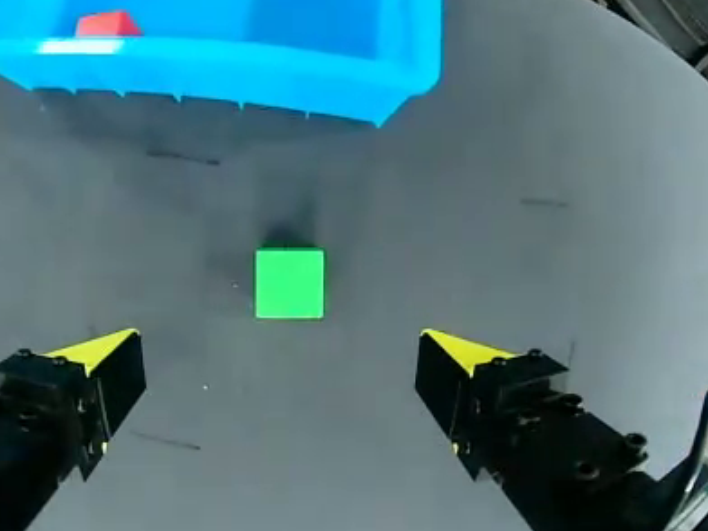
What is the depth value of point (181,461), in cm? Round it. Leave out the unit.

18

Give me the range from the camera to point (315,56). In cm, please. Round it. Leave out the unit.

11

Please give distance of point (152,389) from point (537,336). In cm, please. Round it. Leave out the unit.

22

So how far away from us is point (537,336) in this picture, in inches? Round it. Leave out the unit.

9

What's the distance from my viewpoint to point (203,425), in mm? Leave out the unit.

184

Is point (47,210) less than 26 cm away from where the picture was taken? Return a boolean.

true

